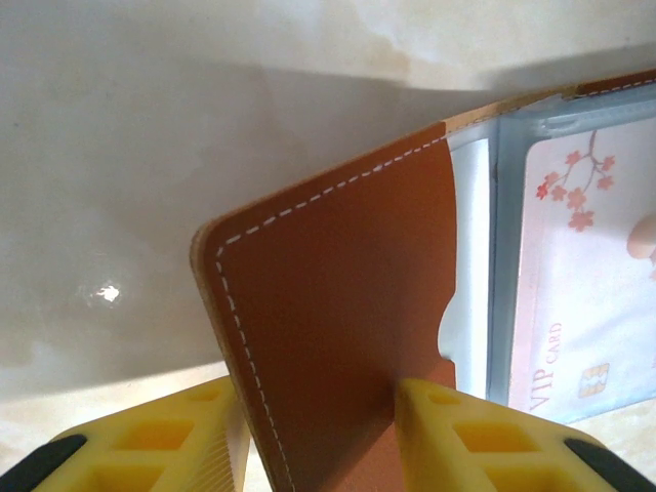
Question: Work out how far left or right the pale pink blossom-printed card at pixel <584, 342> is from the claw.
a. right by 7 cm
b. left by 7 cm
Answer: a

Question: Required end-effector translation to the brown cover at pixel <326, 281>?
a. right by 0 cm, then up by 3 cm, then back by 1 cm
b. right by 0 cm, then down by 3 cm, then back by 1 cm
Answer: a

Question: Compute the depth of the pale pink blossom-printed card at pixel <584, 342> in camera coordinates.
a. 25 cm
b. 11 cm
Answer: b

